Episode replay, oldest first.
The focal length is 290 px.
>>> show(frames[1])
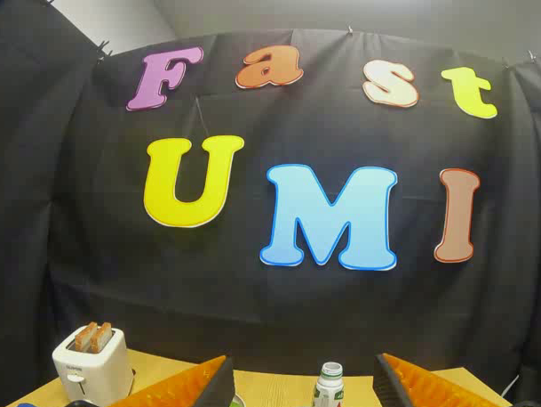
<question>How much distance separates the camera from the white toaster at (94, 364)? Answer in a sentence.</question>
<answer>The white toaster at (94, 364) appears at a camera distance of 39.1 cm.</answer>
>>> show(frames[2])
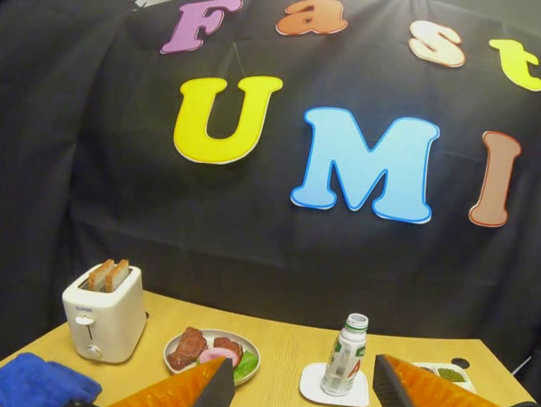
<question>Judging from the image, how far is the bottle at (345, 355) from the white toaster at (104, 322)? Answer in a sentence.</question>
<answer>From the bottle at (345, 355) to the white toaster at (104, 322) it is 45.0 cm.</answer>
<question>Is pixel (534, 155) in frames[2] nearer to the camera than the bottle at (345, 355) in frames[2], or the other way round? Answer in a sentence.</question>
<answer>Weighing the bottle at (345, 355) in frames[2] against pixel (534, 155) in frames[2] for camera distance, the nearer is the bottle at (345, 355) in frames[2].</answer>
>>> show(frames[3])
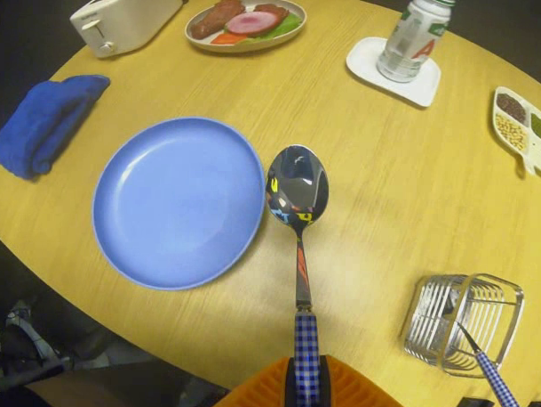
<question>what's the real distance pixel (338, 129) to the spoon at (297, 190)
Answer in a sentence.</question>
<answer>From pixel (338, 129) to the spoon at (297, 190) it is 21.5 cm.</answer>
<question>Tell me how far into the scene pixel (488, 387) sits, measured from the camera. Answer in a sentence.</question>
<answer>In this image, the depth of pixel (488, 387) is roughly 22.2 cm.</answer>
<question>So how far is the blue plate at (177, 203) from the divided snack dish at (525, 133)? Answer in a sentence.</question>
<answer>distance from the blue plate at (177, 203) to the divided snack dish at (525, 133) is roughly 51.2 cm</answer>
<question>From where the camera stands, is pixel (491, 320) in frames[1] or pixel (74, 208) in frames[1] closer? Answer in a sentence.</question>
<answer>Of pixel (491, 320) in frames[1] and pixel (74, 208) in frames[1], the lower depth value goes to pixel (491, 320) in frames[1].</answer>
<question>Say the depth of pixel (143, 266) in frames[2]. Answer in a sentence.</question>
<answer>The distance from the camera to pixel (143, 266) in frames[2] comes out to 85.6 cm.</answer>
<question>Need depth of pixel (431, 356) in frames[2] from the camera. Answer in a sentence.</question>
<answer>The distance between the lens and pixel (431, 356) in frames[2] is 54.5 cm.</answer>
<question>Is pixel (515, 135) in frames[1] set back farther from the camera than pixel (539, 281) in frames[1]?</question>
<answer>yes</answer>
